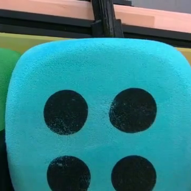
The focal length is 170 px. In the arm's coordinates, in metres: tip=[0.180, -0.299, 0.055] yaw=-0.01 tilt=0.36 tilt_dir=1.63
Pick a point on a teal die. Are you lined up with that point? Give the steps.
Teal die: at (101, 113)
Going straight down, the gripper lands at: (104, 124)
Gap right in the picture ≈ -0.004 m
Gap up in the picture ≈ 0.011 m
Picture right, in the arm's axes = (cos(yaw), sin(yaw)) = (cos(-0.01), sin(-0.01)) = (1.000, -0.010)
Picture up, in the arm's axes = (-sin(yaw), cos(yaw)) = (0.010, 1.000)
Move = gap right · picture right + gap up · picture up = -0.004 · (1.000, -0.010) + 0.011 · (0.010, 1.000) = (-0.004, 0.011) m
New position = tip + move = (0.180, -0.299) + (-0.004, 0.011) = (0.176, -0.288) m
Length of the move = √((-0.004)² + 0.011²) = 0.012 m
Lined up (within 0.02 m)? 0.012 < 0.02, so yes
